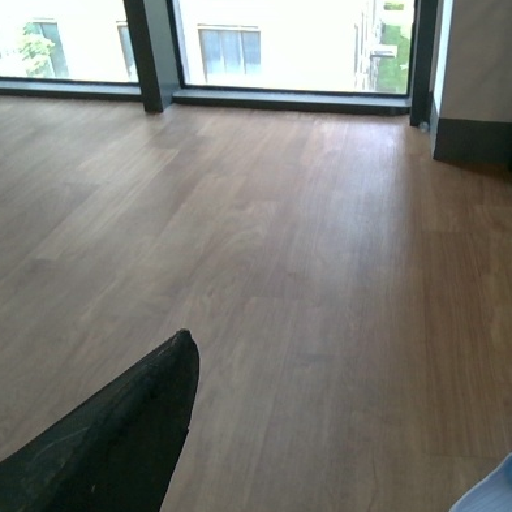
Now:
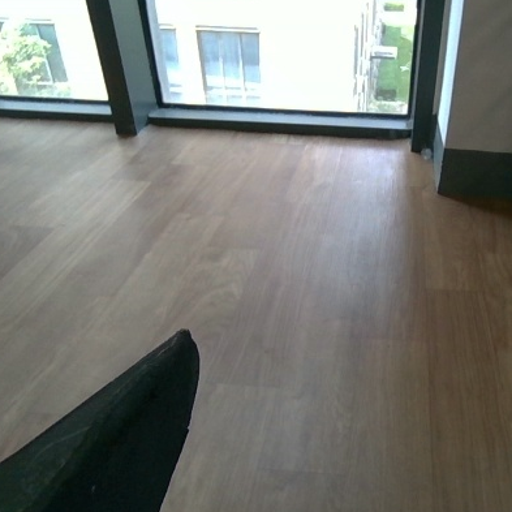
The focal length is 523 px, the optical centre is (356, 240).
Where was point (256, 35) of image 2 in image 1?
[256, 34]
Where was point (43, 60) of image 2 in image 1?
[46, 58]
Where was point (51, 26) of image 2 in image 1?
[54, 25]
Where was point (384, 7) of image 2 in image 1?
[384, 6]
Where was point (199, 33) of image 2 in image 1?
[201, 31]
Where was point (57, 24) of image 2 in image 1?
[59, 22]
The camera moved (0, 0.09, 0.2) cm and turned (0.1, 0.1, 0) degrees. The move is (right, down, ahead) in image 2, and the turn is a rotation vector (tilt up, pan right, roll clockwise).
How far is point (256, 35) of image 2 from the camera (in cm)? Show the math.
Same point in image 1: (256, 34)
Lens distortion: small
With the camera's turn undone = (256, 34) rotated by (-0.1, -0.1, 0) degrees = (255, 35)
Parallax in x = 255 − 256 = -1 px, too small to triangulate
Estimated depth ≈ 164.4 cm
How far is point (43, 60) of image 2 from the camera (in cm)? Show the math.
Same point in image 1: (46, 58)
Lens distortion: small
With the camera's turn undone = (46, 58) rotated by (-0.1, -0.1, 0) degrees = (45, 59)
Parallax in x = 45 − 43 = 2 px, too small to triangulate
Estimated depth ≈ 171.5 cm
